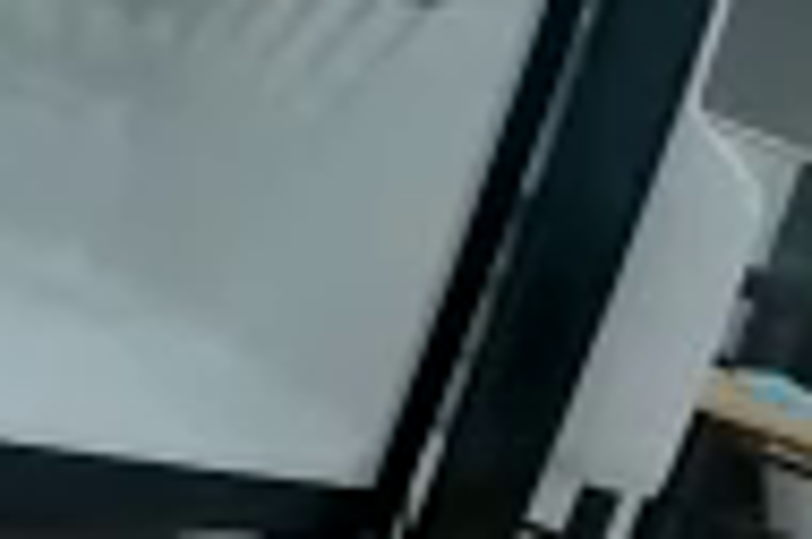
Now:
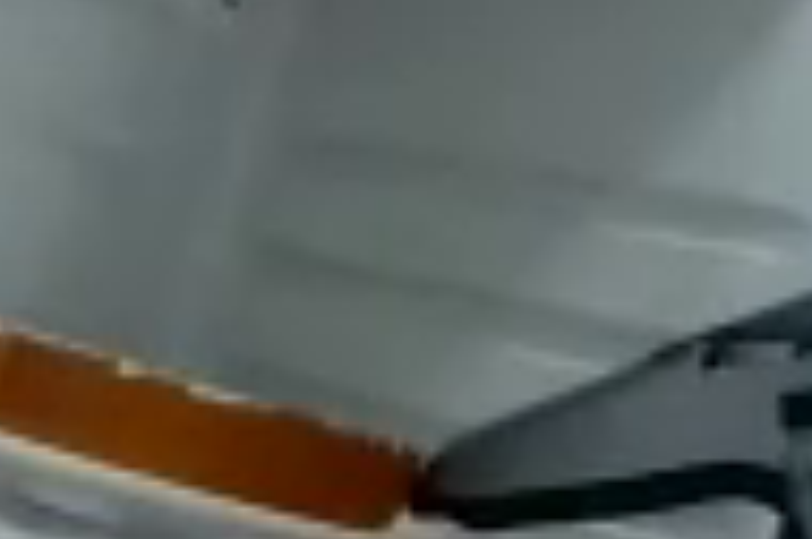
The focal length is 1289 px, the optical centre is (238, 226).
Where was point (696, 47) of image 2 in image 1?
out of view
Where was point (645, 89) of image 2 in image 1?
out of view
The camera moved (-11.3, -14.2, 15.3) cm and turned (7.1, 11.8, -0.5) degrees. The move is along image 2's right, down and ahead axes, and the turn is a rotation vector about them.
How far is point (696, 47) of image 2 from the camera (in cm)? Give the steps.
Same point in image 1: out of view, so can't triangulate
Estimated depth ≈ 36.2 cm
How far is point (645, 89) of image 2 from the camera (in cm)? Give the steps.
Same point in image 1: out of view, so can't triangulate
Estimated depth ≈ 36.8 cm
